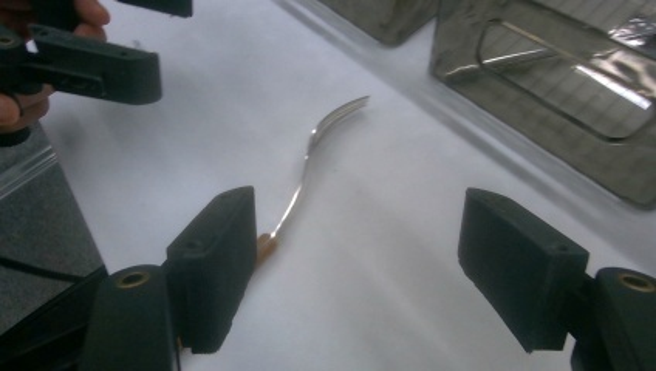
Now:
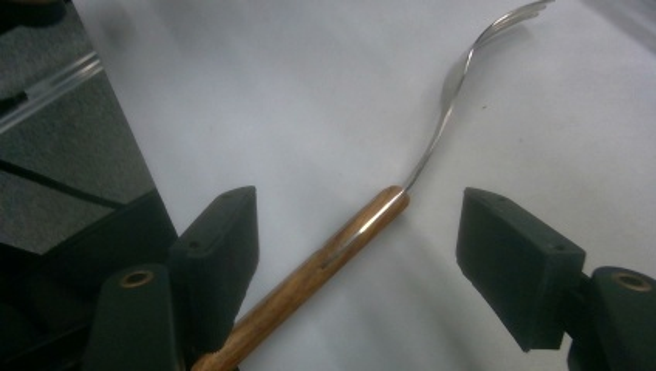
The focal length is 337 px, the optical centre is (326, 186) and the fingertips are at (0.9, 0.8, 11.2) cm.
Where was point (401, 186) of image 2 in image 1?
[271, 233]
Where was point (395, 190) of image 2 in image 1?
[266, 237]
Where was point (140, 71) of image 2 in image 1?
[88, 166]
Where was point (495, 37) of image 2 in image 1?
[342, 121]
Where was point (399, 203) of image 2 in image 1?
[267, 247]
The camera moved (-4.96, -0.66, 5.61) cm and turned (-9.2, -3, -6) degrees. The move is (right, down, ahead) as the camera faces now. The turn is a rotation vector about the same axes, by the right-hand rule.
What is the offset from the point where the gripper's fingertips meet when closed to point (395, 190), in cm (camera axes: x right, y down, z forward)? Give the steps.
Same point in image 1: (266, 237)
Lens distortion: small
With the camera's turn undone = (266, 237) rotated by (9.2, 3, 6) degrees = (282, 177)
Disparity in x = 282 - 395 = -113 px
Pixels from centre = 282 - 326 = -44 px
Depth = (focal length * move right - pixels from centre * move ahead) / disparity = (337 * (-4.96) - (-44) * 5.61) / (-113) = (-1671.52 - (-246.84)) / (-113) = -1424.68 / (-113) = 12.6 cm
Right of the camera = (x - centre x) * depth / focal length = (395 - 326) * 12.6 / 337 = 2.6 cm
Down from the camera = (y - centre y) * depth / focal length = (190 - 186) * 12.6 / 337 = 0.1 cm
Offset = (right, down, depth) - fingertips = (2.6, 0.1, 12.6) - (0.9, 0.8, 11.2) = (1.7, -0.7, 1.4) cm
Between the fingers? maybe
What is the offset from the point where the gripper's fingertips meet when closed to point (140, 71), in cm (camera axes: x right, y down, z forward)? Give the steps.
Same point in image 1: (88, 166)
Lens distortion: small
With the camera's turn undone = (88, 166) rotated by (9.2, 3, 6) degrees = (113, 88)
Disparity in x = 113 - 140 = -27 px
Pixels from centre = 113 - 326 = -213 px
Depth = (focal length * move right - pixels from centre * move ahead) / disparity = (337 * (-4.96) - (-213) * 5.61) / (-27) = (-1671.52 - (-1194.93)) / (-27) = -476.59 / (-27) = 17.7 cm
Right of the camera ~ -9.9 cm
Down from the camera ~ -6.1 cm
Offset = (right, down, depth) - fingertips = (-9.9, -6.1, 17.7) - (0.9, 0.8, 11.2) = (-10.8, -6.9, 6.5) cm
Between the fingers? no
